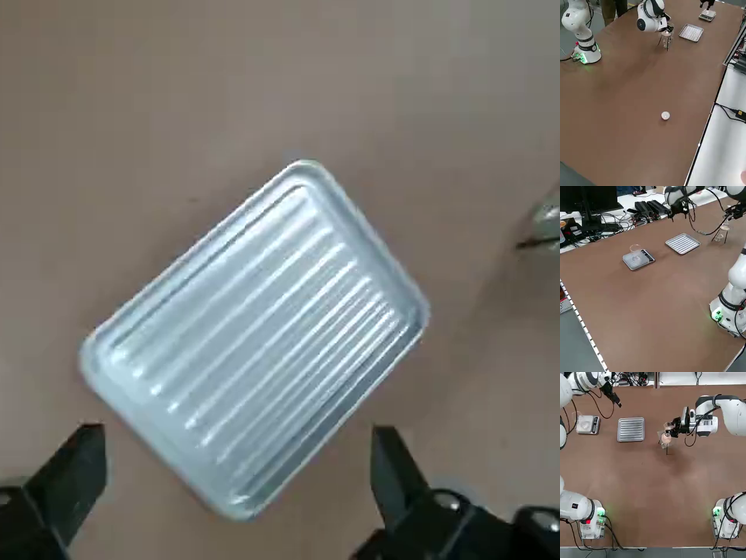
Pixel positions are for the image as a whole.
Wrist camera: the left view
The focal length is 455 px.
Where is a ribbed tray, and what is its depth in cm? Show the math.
Position in the image: (254, 335)
Edge pixels: (149, 444), (381, 241)
Size in the image = √((381 - 149)² + (444 - 241)²) = 308 px
Real size ≈ 26.2 cm
Distance = focal length × real size / size in the image = 455 × 26.2 / 308 = 38.7 cm
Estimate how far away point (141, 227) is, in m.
0.36
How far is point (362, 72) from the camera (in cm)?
42.4
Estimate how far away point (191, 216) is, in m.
0.37
